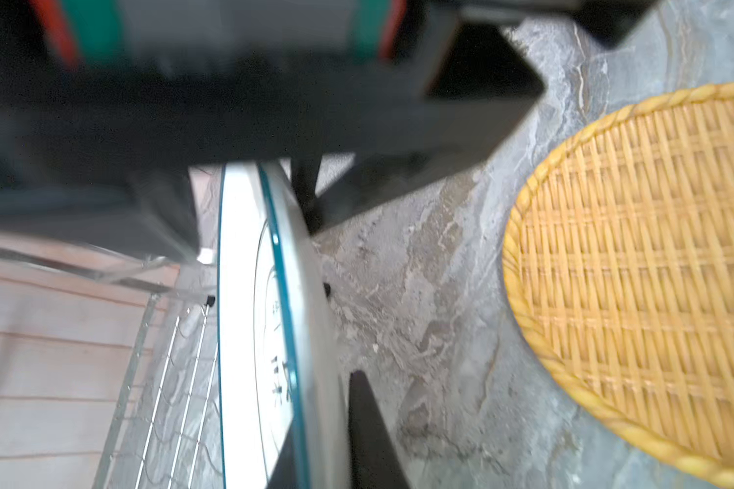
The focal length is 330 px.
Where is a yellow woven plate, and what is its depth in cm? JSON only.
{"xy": [661, 244], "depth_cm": 17.6}
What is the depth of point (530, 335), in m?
0.191
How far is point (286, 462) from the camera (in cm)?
6.4
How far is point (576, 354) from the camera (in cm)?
17.8
